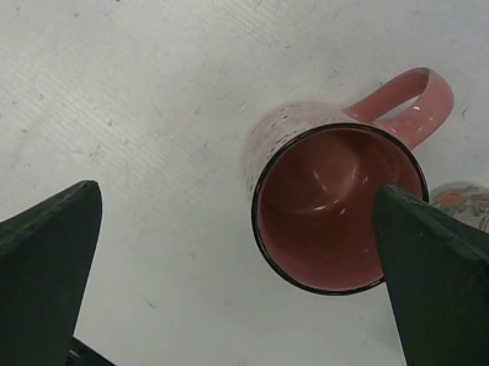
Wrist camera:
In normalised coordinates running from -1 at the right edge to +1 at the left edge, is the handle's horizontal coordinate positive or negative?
negative

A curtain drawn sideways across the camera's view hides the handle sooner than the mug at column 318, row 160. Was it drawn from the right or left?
right

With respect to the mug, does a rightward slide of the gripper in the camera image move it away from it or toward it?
toward it

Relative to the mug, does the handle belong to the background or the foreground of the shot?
the foreground

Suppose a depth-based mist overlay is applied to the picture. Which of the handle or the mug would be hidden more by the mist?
the mug

